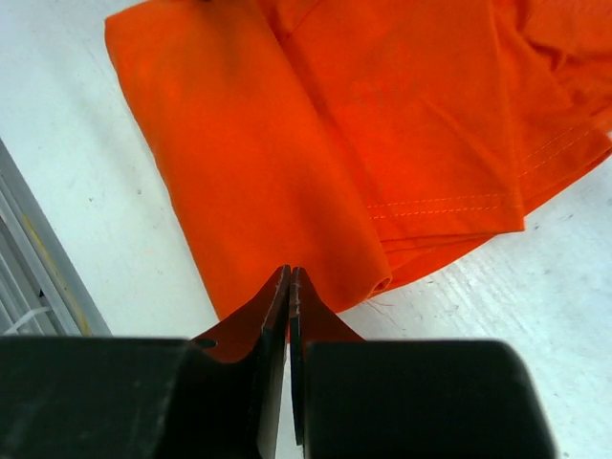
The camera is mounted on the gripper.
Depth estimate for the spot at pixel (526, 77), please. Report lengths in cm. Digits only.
18.9
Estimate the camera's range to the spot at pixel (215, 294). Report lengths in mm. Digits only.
184
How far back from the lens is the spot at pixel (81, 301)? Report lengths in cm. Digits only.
26.7
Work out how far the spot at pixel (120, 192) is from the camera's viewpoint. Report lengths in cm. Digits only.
25.0
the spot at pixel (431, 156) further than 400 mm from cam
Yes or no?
No
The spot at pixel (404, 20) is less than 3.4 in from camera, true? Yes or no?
No
